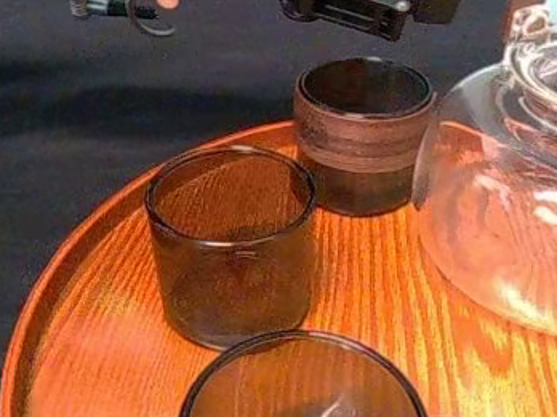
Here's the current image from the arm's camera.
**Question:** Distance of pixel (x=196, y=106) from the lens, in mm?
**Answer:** 436 mm

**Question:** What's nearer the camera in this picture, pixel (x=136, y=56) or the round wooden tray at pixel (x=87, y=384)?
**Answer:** the round wooden tray at pixel (x=87, y=384)

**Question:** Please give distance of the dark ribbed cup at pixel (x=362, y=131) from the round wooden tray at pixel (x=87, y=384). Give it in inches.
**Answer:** 6.5 in

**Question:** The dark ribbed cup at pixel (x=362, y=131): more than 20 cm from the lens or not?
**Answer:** yes

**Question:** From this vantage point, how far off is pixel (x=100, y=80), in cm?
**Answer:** 47.1 cm

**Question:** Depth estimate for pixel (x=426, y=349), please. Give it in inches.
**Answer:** 10.2 in

